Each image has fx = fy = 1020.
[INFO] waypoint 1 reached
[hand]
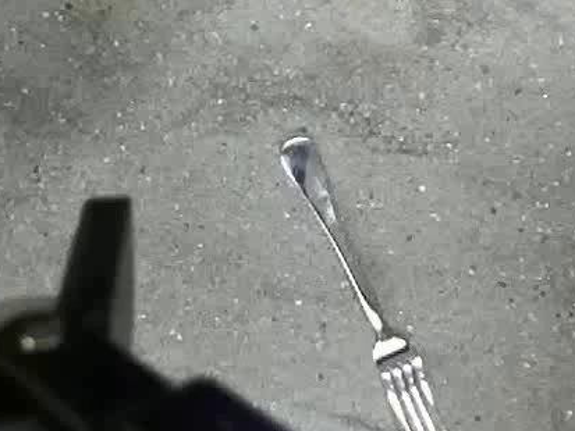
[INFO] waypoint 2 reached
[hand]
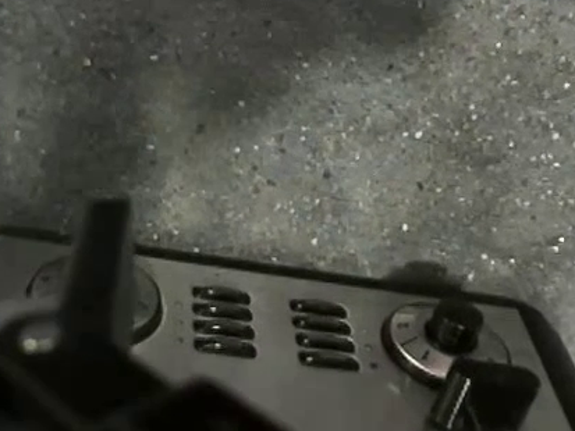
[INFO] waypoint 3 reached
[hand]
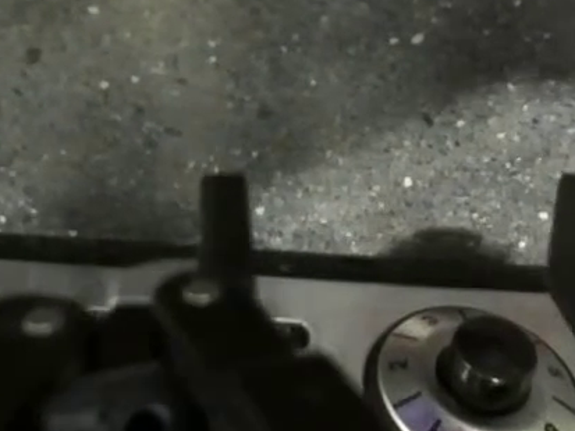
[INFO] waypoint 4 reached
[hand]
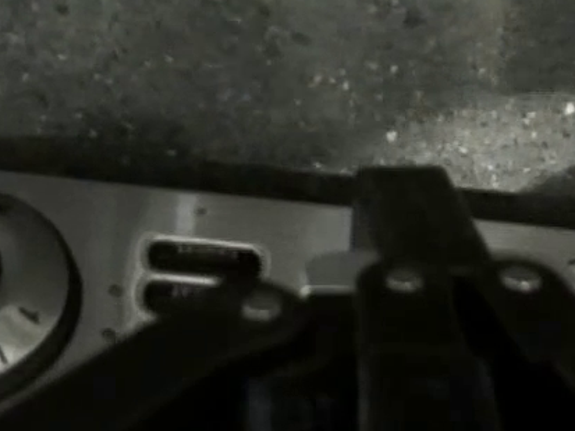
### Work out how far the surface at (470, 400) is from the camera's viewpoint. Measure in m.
0.100 meters

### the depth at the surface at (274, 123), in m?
0.226 meters

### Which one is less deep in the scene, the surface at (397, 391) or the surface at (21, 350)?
the surface at (397, 391)

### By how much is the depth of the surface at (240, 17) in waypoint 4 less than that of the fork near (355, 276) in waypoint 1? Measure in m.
0.392 meters

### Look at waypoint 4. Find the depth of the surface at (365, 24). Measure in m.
0.205 meters

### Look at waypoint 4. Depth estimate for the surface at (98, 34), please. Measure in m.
0.205 meters

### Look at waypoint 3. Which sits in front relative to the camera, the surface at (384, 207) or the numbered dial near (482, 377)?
the numbered dial near (482, 377)

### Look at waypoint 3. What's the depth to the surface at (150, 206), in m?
0.262 meters

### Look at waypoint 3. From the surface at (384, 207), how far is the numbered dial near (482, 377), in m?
0.057 meters

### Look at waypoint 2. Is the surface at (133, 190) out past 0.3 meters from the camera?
yes

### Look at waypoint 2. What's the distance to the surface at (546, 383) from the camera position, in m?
0.414 meters

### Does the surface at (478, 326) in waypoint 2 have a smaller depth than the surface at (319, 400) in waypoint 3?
no

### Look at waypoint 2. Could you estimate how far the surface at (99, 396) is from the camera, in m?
0.105 meters

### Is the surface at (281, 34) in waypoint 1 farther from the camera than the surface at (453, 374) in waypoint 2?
yes

